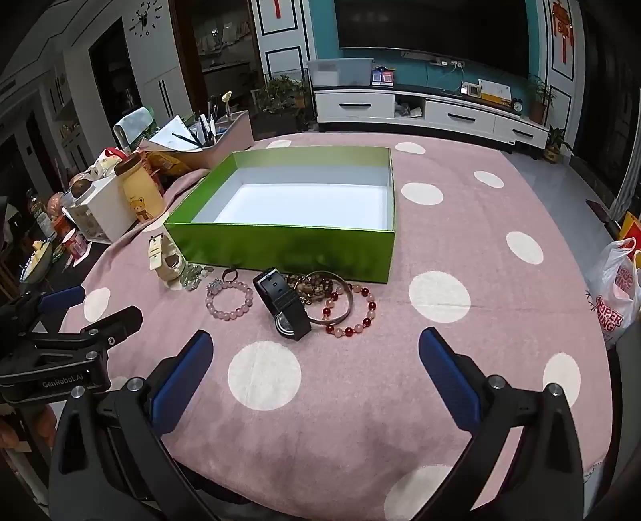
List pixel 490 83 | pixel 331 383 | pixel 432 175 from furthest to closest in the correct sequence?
pixel 490 83, pixel 432 175, pixel 331 383

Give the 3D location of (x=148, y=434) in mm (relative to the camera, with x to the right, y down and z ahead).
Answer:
(-47, 48, 43)

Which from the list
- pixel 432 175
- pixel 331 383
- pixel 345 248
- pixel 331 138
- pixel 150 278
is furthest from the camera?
pixel 331 138

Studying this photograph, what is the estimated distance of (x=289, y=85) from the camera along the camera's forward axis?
1653mm

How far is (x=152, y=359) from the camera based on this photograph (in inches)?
8.78

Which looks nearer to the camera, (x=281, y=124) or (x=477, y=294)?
(x=477, y=294)

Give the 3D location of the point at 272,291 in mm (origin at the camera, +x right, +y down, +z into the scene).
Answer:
(-36, 26, 198)

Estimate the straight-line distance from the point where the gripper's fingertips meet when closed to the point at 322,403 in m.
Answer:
0.104

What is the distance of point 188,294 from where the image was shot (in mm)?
285

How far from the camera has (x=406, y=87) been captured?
58.68 inches

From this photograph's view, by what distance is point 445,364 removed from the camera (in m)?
0.081

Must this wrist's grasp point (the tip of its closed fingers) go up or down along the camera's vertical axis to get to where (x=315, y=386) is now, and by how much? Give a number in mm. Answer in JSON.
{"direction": "down", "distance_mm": 75}

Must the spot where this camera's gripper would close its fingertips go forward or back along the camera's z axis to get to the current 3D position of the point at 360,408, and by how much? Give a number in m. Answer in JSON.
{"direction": "forward", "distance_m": 0.051}

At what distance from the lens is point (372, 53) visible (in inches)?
57.16

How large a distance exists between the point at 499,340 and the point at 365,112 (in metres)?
1.877

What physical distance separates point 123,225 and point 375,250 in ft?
1.688

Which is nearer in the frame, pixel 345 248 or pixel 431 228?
pixel 345 248

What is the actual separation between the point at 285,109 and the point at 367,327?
6.643 feet

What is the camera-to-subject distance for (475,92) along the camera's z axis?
54.27 inches

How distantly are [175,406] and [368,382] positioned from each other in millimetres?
170

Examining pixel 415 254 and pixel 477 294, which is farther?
pixel 415 254

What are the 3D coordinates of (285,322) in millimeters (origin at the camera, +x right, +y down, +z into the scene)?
(-32, 62, 241)

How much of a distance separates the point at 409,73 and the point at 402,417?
7.444ft

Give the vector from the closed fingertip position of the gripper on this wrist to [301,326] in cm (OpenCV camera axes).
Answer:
(-1.5, 2.3, 8.8)

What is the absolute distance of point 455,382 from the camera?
72 millimetres

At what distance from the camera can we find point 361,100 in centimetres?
154.7

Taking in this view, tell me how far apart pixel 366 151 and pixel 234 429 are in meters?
0.398
